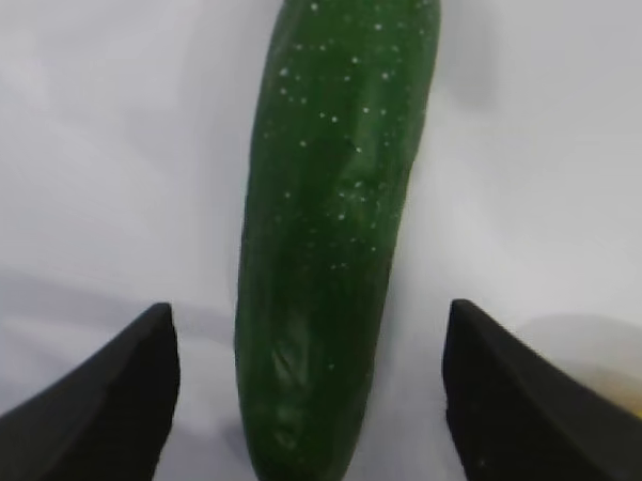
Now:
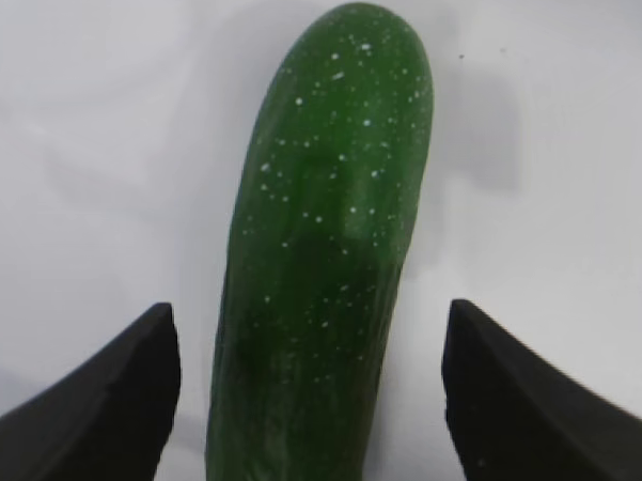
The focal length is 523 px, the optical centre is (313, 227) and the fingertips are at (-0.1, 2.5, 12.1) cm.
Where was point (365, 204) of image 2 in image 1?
[377, 105]
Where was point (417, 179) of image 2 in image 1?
[425, 84]
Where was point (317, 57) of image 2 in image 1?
out of view
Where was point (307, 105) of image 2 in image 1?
[321, 10]
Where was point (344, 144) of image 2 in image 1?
[357, 48]
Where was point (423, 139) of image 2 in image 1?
[431, 46]
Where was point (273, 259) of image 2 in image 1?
[292, 158]
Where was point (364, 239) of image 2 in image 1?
[376, 139]
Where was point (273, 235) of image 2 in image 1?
[292, 137]
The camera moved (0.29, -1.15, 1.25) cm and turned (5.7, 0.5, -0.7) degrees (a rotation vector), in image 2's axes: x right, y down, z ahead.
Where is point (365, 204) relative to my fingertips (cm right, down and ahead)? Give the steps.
Match in image 1: (377, 105)
Lens distortion: small
Without the rotation = (377, 105) rotated by (-5.7, -0.5, 0.7) degrees = (372, 160)
Shift in y = 160 - 204 = -44 px
Pixels from centre = 160 - 227 = -67 px
Depth = (focal length × move down - pixels from centre × move ahead) / shift = (523 × (-1.15) - (-67) × 1.25) / (-44) = (-601.45 - (-83.75)) / (-44) = -517.7 / (-44) = 11.8 cm
Right of the camera = (x - centre x) × depth / focal length = (365 - 313) × 11.8 / 523 = 1.2 cm
Down from the camera = (y - centre y) × depth / focal length = (204 - 227) × 11.8 / 523 = -0.5 cm
From the fingertips = (right, down, depth) - fingertips = (1.2, -0.5, 11.8) - (-0.1, 2.5, 12.1) = (1.3, -3.0, -0.3) cm
Between the fingers? no
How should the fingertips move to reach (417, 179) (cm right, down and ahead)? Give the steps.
Match in image 1: (425, 84)
Lens distortion: small
Without the rotation = (425, 84) rotated by (-5.7, -0.5, 0.7) degrees = (419, 140)
Shift in y = 140 - 179 = -39 px
Pixels from centre = 140 - 227 = -87 px
Depth = (focal length × move down - pixels from centre × move ahead) / shift = (523 × (-1.15) - (-87) × 1.25) / (-39) = (-601.45 - (-108.75)) / (-39) = -492.7 / (-39) = 12.6 cm
Right of the camera = (x - centre x) × depth / focal length = (417 - 313) × 12.6 / 523 = 2.5 cm
Down from the camera = (y - centre y) × depth / focal length = (179 - 227) × 12.6 / 523 = -1.2 cm
From the fingertips = (right, down, depth) - fingertips = (2.5, -1.2, 12.6) - (-0.1, 2.5, 12.1) = (2.6, -3.7, 0.5) cm
Between the fingers? no
